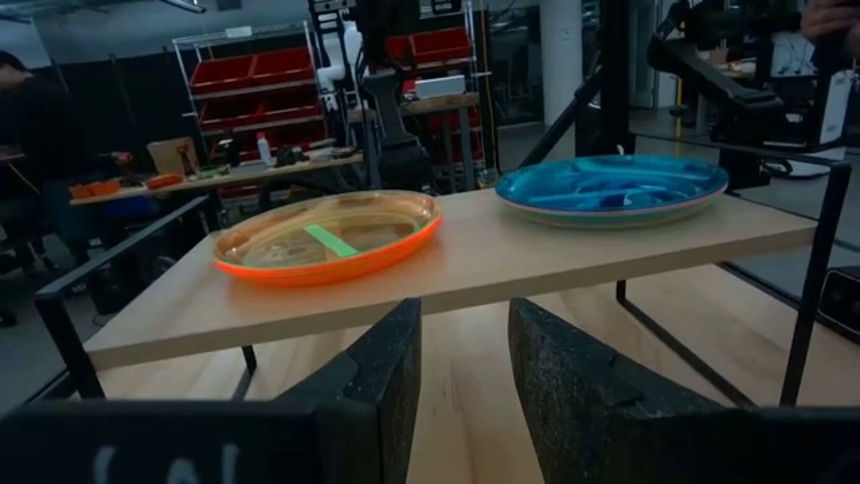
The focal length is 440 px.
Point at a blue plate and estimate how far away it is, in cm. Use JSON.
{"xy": [612, 187], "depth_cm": 33.6}
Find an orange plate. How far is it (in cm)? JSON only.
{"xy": [329, 238], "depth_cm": 31.3}
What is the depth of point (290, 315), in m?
0.220
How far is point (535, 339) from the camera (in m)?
0.086
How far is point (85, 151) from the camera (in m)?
2.940
